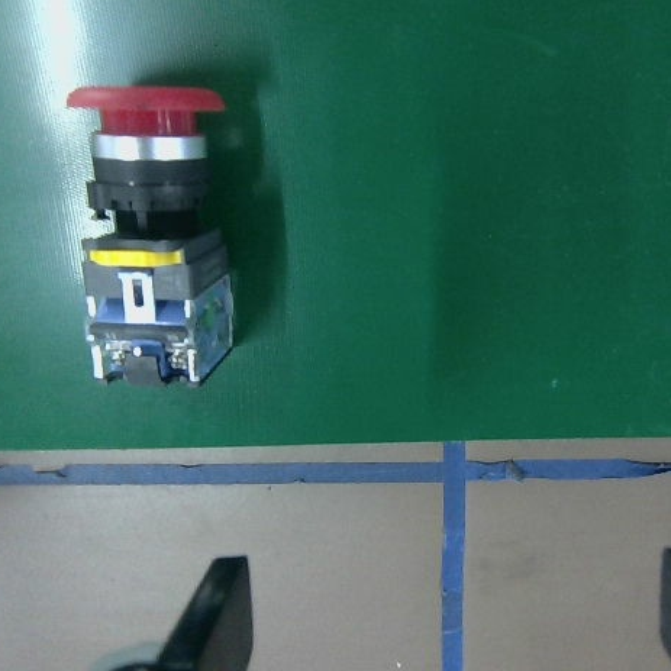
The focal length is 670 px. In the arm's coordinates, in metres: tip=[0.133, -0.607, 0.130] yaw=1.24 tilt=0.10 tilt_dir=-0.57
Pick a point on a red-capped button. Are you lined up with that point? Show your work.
Red-capped button: pixel (142, 112)
Spot straight below the gripper: (442, 462)
Gap right in the picture ≈ -0.075 m
Gap up in the picture ≈ 0.108 m
Picture right, in the arm's axes = (cos(yaw), sin(yaw)) = (cos(1.24), sin(1.24)) = (0.325, 0.946)
Picture up, in the arm's axes = (-sin(yaw), cos(yaw)) = (-0.946, 0.325)
Move = gap right × picture right + gap up × picture up = -0.075 × (0.325, 0.946) + 0.108 × (-0.946, 0.325) = (-0.127, -0.036) m
New position = tip + move = (0.133, -0.607) + (-0.127, -0.036) = (0.006, -0.643) m
Length of the move = √((-0.127)² + (-0.036)²) = 0.132 m
Lined up (within 0.02 m)? 0.132 ≥ 0.02, so no
